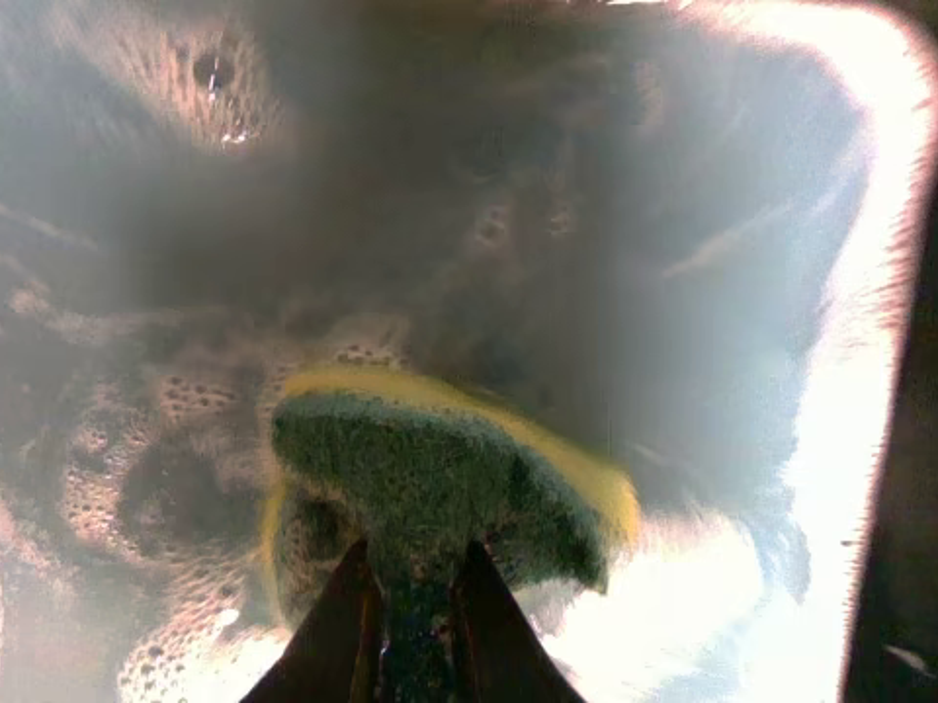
Getting the TCP in line with the green sponge takes 0.2 cm to the right and 1.5 cm up.
